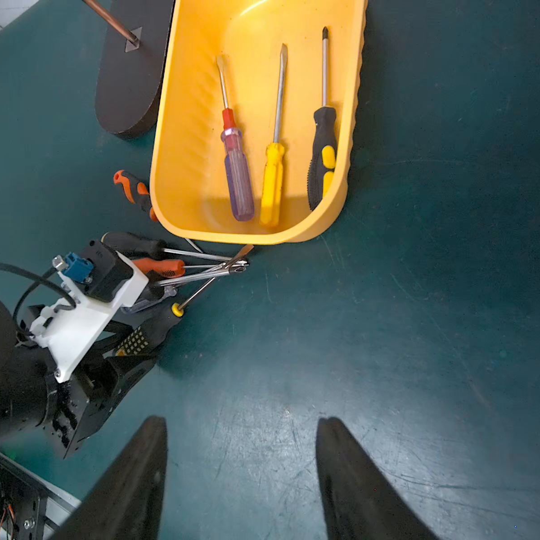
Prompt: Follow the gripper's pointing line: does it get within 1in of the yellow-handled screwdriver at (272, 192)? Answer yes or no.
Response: no

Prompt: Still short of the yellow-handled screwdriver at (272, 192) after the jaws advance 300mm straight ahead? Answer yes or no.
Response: no

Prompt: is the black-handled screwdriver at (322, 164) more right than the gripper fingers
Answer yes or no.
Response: yes

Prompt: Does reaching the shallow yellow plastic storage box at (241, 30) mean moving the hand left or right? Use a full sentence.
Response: Horizontally, the shallow yellow plastic storage box at (241, 30) is offset from the gripper to the right.

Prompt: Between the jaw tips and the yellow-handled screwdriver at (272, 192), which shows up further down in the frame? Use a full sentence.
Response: The jaw tips are further down in the frame.

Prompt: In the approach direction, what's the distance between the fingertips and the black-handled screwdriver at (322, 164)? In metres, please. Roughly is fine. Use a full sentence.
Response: The forward distance from the fingertips along the gripper's axis to the black-handled screwdriver at (322, 164) is 0.18m.

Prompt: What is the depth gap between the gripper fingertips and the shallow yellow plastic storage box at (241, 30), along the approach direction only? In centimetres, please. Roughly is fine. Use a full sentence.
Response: In the pointing direction, the distance still to close between the jaws and the shallow yellow plastic storage box at (241, 30) is 32cm.

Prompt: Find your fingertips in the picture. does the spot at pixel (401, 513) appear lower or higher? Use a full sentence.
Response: The spot at pixel (401, 513) is lower in the picture.

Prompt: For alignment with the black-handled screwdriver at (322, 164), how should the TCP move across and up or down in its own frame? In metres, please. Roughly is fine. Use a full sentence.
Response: To line the gripper up with the black-handled screwdriver at (322, 164) in its own frame, it should move 0.07m right and 0.05m up.

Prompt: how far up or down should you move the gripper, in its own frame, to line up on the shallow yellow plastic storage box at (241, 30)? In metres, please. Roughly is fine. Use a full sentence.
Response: The up/down move of the end effector in its own frame that lines it up with the shallow yellow plastic storage box at (241, 30) is 0.15m up.

